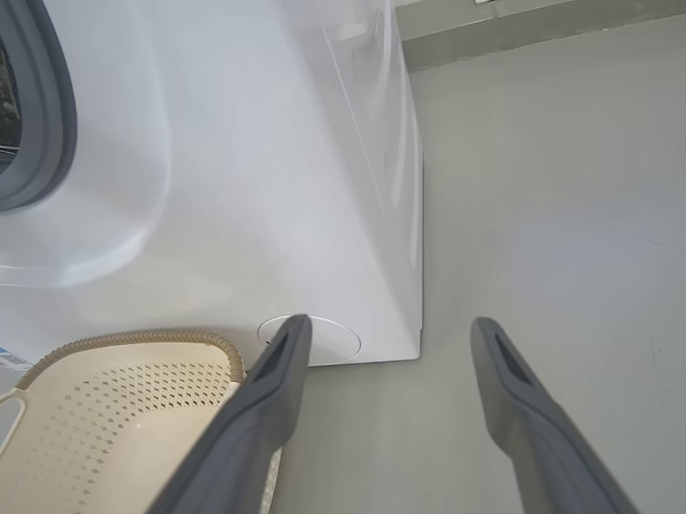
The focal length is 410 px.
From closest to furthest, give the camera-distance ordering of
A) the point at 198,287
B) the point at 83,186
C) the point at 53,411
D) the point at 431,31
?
1. the point at 83,186
2. the point at 198,287
3. the point at 53,411
4. the point at 431,31

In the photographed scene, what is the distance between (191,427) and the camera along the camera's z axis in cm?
50.1

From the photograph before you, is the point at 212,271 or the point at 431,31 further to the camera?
the point at 431,31

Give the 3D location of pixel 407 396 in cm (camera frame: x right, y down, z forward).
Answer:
(7.0, 14.9, 42.4)

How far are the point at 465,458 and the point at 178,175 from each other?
34.1cm

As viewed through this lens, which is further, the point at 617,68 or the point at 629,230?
the point at 617,68

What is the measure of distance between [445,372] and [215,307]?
24.6 centimetres

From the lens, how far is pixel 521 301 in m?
0.445

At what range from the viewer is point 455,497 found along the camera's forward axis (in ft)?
1.139

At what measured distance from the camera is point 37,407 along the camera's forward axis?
450 millimetres

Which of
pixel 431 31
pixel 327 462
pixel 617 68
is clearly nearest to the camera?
pixel 327 462

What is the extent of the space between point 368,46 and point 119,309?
33.8cm

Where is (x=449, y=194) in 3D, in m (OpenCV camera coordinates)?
(0.161, -0.094, 0.593)

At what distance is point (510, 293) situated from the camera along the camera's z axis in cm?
45.5

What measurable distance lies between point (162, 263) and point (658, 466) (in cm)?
44.4

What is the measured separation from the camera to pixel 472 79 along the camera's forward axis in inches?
30.70

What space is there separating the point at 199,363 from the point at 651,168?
1.995ft

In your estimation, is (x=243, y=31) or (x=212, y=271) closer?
(x=243, y=31)

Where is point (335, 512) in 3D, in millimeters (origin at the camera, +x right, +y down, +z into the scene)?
(-7, 243, 377)

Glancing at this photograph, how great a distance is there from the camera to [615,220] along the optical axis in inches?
18.31

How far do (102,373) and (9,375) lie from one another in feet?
0.997

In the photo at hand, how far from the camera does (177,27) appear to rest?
19.1cm

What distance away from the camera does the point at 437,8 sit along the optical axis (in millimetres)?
877
